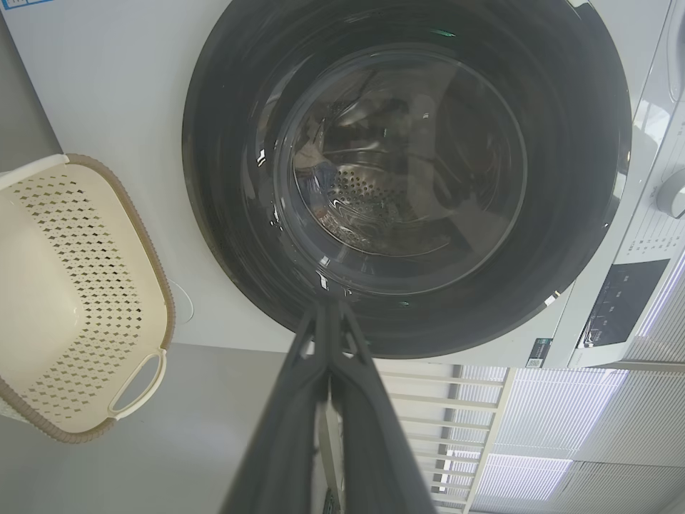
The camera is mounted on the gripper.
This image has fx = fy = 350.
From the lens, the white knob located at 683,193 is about 15 in away.
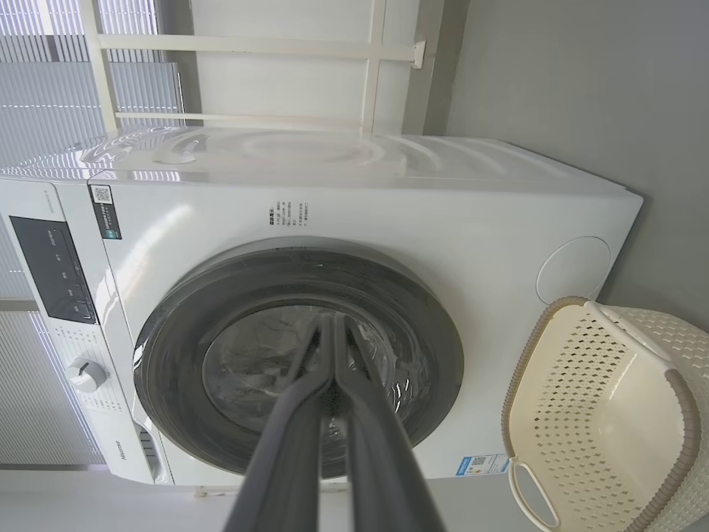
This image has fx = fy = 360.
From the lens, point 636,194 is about 21 in away.
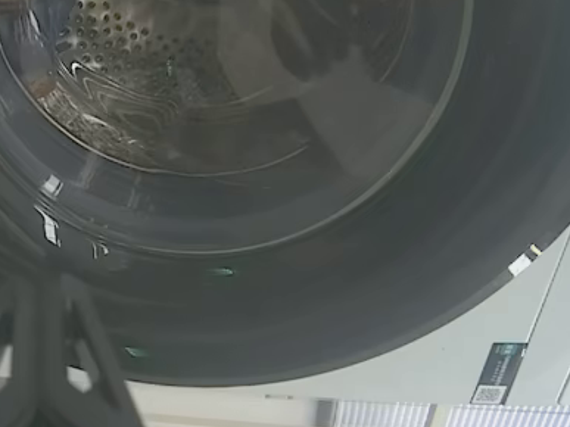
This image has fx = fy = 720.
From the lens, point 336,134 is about 19 in away.
